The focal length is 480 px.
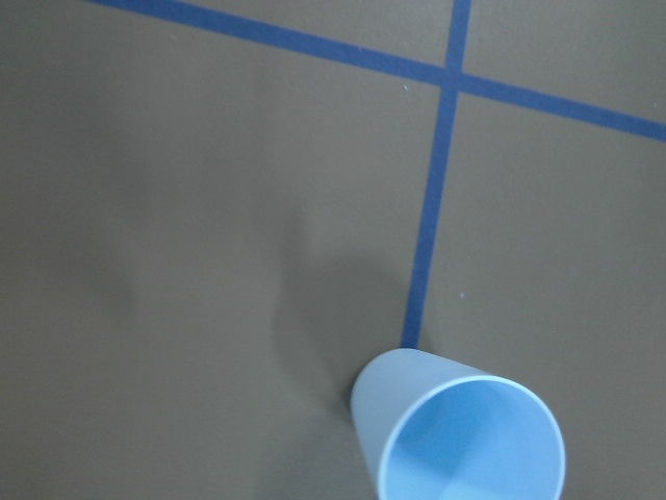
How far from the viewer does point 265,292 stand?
0.804ft

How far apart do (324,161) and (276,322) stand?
8.5 cm

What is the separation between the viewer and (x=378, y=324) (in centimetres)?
25.8

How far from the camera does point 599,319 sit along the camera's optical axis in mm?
286

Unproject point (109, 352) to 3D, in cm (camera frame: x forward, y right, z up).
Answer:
(23.2, -10.7, -4.8)

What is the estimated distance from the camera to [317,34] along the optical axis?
24.1 centimetres

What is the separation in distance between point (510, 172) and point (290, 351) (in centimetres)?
15.4

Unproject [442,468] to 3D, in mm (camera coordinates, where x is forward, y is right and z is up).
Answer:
(235, 53, -105)

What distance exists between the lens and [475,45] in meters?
0.258

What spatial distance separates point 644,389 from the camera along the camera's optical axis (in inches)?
11.65

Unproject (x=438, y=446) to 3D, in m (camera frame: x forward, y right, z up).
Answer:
(0.246, 0.054, -0.099)

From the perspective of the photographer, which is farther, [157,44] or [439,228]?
[439,228]

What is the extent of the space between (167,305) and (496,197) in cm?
18.3

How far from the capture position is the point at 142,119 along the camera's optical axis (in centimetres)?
22.8

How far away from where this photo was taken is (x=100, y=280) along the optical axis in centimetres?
22.9

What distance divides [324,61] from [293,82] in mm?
19

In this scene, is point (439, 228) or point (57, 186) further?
point (439, 228)

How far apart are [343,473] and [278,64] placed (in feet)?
0.707

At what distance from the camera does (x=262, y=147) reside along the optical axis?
0.786ft

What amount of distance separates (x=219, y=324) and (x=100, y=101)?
0.390 feet

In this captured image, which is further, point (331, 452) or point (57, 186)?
point (331, 452)
